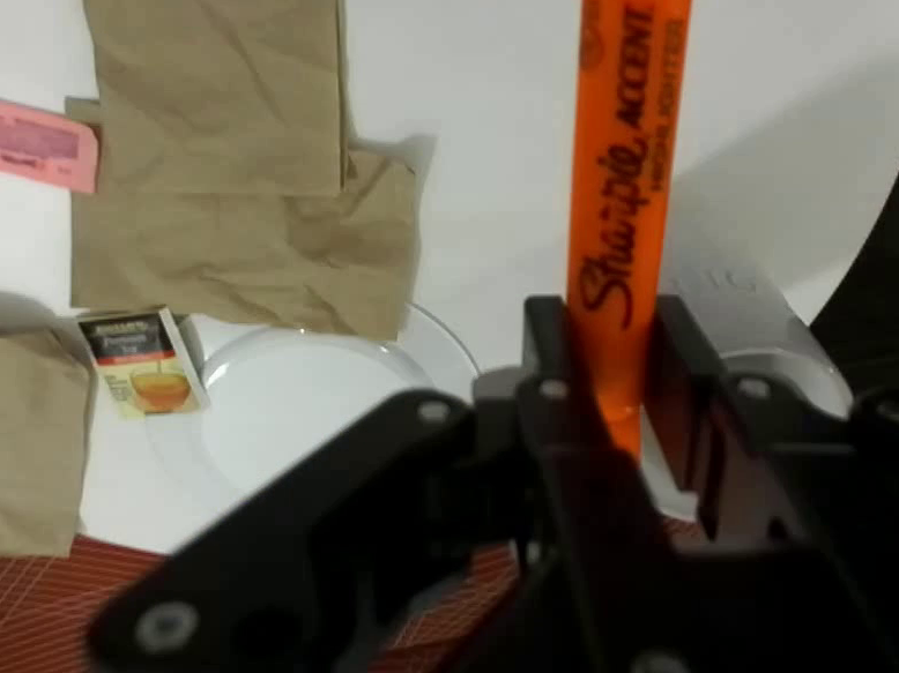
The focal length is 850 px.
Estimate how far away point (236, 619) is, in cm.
8.3
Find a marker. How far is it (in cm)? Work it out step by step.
Pixel: (632, 106)
Opposite edges: (572, 173), (668, 183)
Size in pixels = sqrt((668 - 572)^2 + (183 - 173)^2) = 97 px
Physical size: about 1.5 cm
Distance = focal length * physical size / size in pixels = 850 * 1.5 / 97 = 13.1 cm
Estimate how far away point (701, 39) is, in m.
0.37
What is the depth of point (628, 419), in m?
0.15
